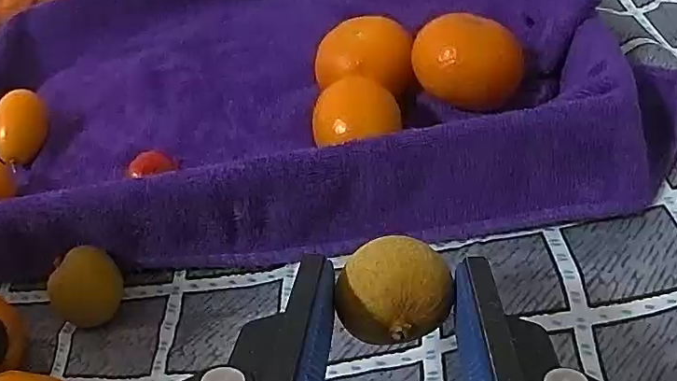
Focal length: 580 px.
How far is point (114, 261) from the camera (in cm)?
17.8
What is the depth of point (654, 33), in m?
0.24
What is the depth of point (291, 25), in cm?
29.9
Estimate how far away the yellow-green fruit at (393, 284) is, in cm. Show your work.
True size ≈ 2.3 cm
Opposite edges: (393, 235), (393, 345)
Apparent size = 345 − 235 = 110 px
Depth = focal length × true size / apparent size = 580 × 2.3 / 110 = 12.1 cm
